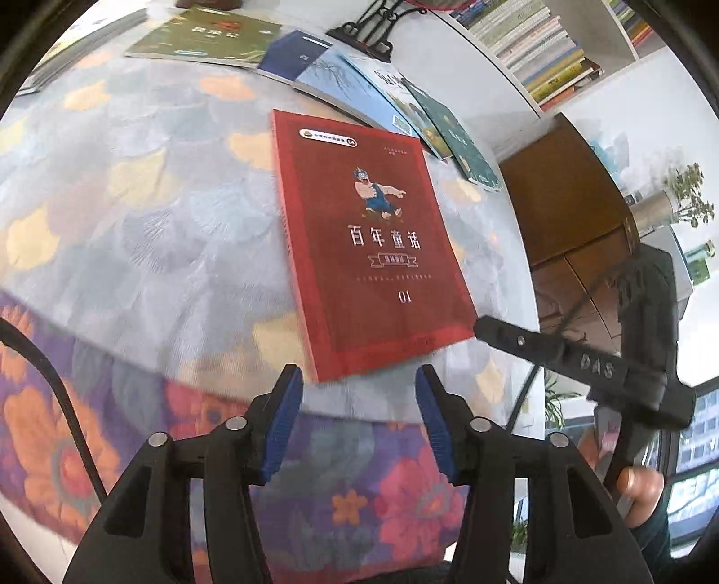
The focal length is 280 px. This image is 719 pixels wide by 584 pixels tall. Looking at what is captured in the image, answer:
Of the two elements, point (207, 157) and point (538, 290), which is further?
point (538, 290)

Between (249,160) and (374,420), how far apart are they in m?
0.195

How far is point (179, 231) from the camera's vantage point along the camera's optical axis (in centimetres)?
12.8

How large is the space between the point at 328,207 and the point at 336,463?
16.7 cm

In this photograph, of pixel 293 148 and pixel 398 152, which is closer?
pixel 293 148

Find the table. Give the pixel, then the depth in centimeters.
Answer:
(134, 215), 11.3 centimeters

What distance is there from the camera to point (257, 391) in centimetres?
13.0

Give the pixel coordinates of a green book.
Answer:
(210, 35)

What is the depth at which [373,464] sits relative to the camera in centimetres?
15.2

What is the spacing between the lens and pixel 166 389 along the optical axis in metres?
0.105

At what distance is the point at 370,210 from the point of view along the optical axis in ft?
0.683

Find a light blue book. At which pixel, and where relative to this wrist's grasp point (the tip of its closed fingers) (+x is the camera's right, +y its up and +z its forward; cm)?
(346, 88), offset (-1.2, 27.3, 11.5)

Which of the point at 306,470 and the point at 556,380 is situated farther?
the point at 556,380

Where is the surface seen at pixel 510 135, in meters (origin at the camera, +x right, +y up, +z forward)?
(0.403, 0.430, 0.547)

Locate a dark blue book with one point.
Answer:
(292,56)

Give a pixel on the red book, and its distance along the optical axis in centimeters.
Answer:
[369, 242], 19.7 centimeters

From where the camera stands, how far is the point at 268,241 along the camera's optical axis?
6.27 inches

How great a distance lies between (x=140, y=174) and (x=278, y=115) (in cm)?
12.7

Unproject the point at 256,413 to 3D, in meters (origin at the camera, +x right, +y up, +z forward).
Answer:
(-0.032, -0.037, 0.079)

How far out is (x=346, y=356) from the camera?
161mm

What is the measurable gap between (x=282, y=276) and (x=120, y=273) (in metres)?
0.096

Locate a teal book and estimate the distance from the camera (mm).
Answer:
[458, 139], 394 mm

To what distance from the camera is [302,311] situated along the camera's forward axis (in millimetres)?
156
